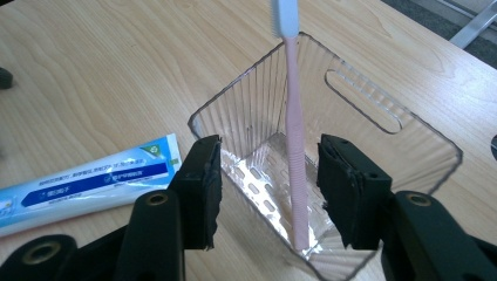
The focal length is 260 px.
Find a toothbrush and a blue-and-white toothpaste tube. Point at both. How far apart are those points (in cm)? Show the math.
Toothbrush: at (280, 19), depth: about 14.3 cm
Blue-and-white toothpaste tube: at (101, 185), depth: about 20.8 cm
Difference across the image: about 17.4 cm
Depth difference = 20.8 - 14.3 = 6.5 cm
Distance = sqrt(difference across the image^2 + depth difference^2) = sqrt(17.4^2 + 6.5^2) = 18.6 cm
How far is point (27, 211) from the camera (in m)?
0.194
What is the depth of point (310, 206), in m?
0.222
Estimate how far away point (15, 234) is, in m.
0.216
